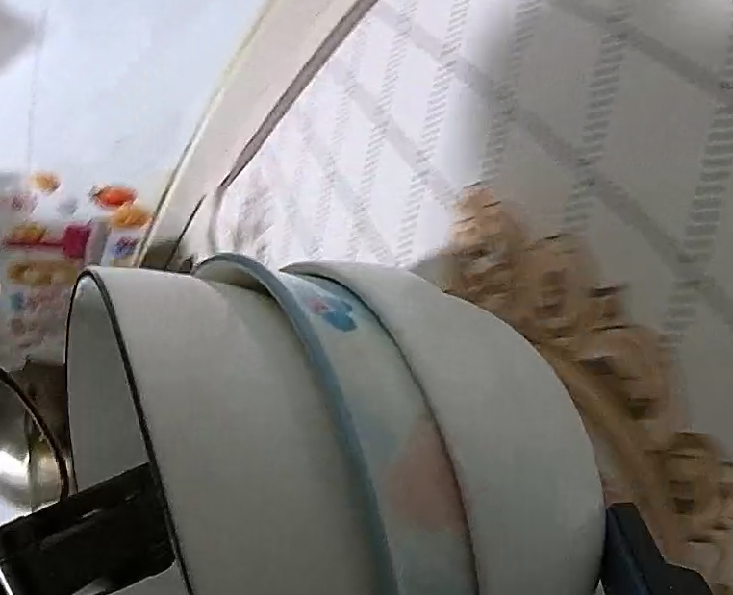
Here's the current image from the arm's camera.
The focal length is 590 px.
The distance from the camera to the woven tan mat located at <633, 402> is 18.5 centimeters.
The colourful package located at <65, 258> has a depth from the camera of 86.4 centimeters.
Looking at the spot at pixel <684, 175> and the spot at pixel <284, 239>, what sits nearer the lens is the spot at pixel <684, 175>.
